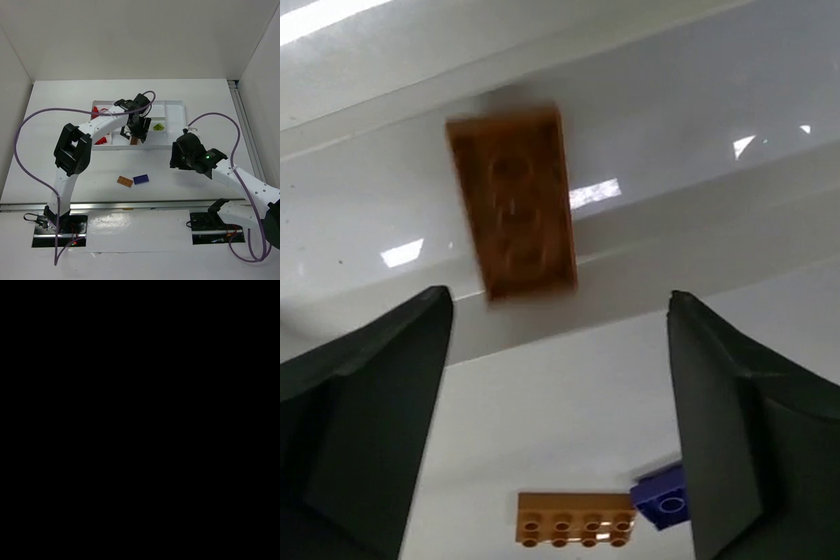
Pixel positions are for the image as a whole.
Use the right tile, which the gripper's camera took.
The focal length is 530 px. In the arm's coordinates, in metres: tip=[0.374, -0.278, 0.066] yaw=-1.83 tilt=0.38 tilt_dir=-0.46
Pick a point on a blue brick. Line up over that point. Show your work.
Blue brick: at (658, 497)
Spot straight below the gripper: (550, 262)
Offset right in the picture: about 0.053 m
Offset up in the picture: about -0.158 m
Picture right, in the arm's axes = (cos(yaw), sin(yaw)) = (cos(-1.83), sin(-1.83)) = (-0.256, -0.967)
Picture up, in the arm's axes = (-sin(yaw), cos(yaw)) = (0.967, -0.256)
Move = offset right * picture right + offset up * picture up = 0.053 * (-0.256, -0.967) + (-0.158) * (0.967, -0.256) = (-0.166, -0.011) m
New position = tip + move = (0.374, -0.278) + (-0.166, -0.011) = (0.208, -0.289) m
Length of the move = sqrt((-0.166)^2 + (-0.011)^2) = 0.166 m
Already lined up (within 0.02 m)? 0.166 >= 0.02, so no
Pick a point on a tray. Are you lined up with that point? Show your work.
Tray: at (790, 102)
Spot straight below the gripper: (550, 262)
Offset right in the picture: about 0.078 m
Offset up in the picture: about 0.045 m
Picture right, in the arm's axes = (cos(yaw), sin(yaw)) = (cos(-1.83), sin(-1.83)) = (-0.256, -0.967)
Picture up, in the arm's axes = (-sin(yaw), cos(yaw)) = (0.967, -0.256)
Move = offset right * picture right + offset up * picture up = 0.078 * (-0.256, -0.967) + 0.045 * (0.967, -0.256) = (0.024, -0.087) m
New position = tip + move = (0.374, -0.278) + (0.024, -0.087) = (0.398, -0.365) m
Length of the move = sqrt(0.024^2 + (-0.087)^2) = 0.090 m
Lined up (within 0.02 m)? 0.090 >= 0.02, so no
